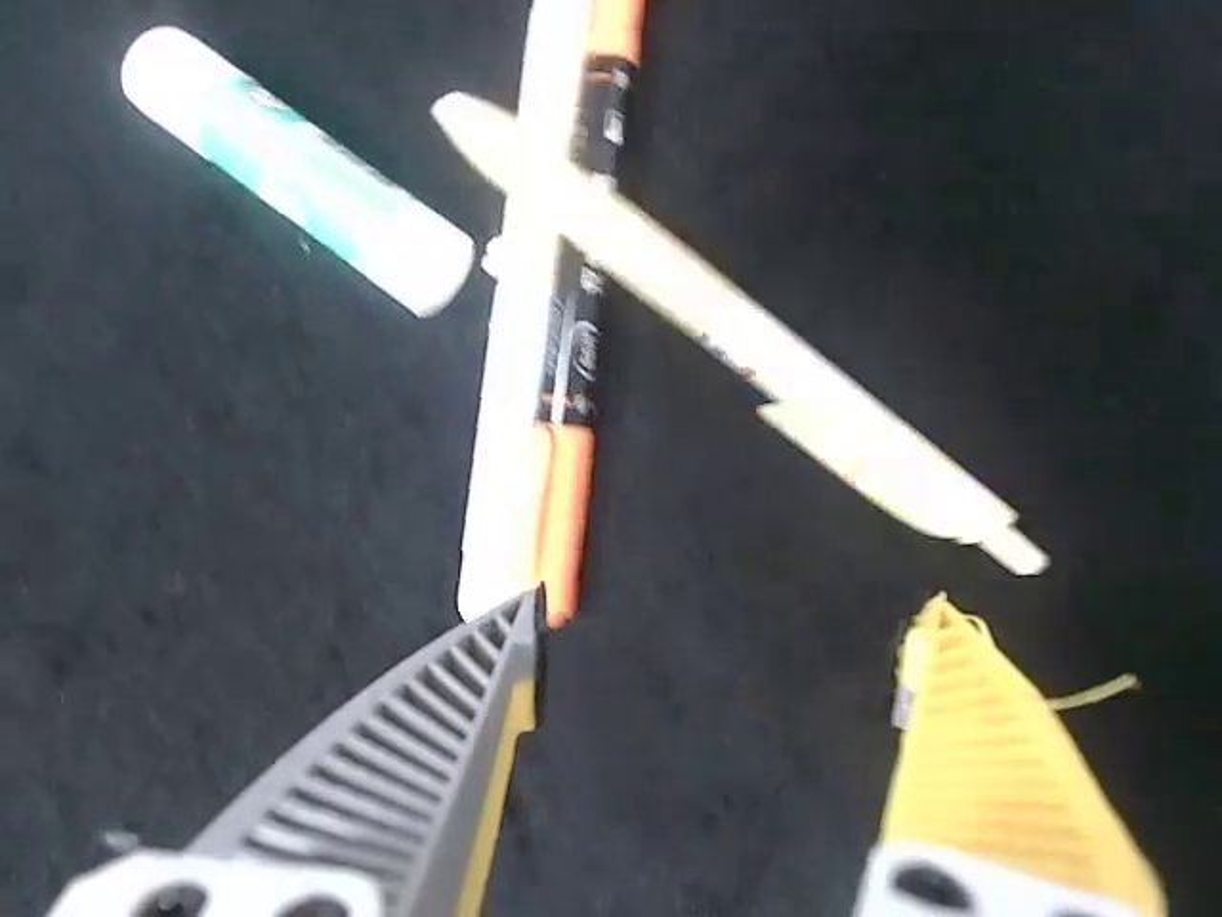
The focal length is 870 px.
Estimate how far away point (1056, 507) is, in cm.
17.6
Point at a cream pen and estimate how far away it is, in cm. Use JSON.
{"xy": [764, 362], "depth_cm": 18.5}
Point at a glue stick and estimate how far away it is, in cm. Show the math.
Pixel: (289, 170)
Opposite edges: (130, 45), (459, 288)
Span in the image = √((459 - 130)² + (288 - 45)²) = 409 px
Physical span ≈ 9.6 cm
Depth = focal length · physical span / span in the image = 870 · 9.6 / 409 = 20.4 cm
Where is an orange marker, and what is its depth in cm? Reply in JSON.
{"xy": [556, 323], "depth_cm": 18.8}
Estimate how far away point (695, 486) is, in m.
0.19
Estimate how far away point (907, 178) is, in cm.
18.0
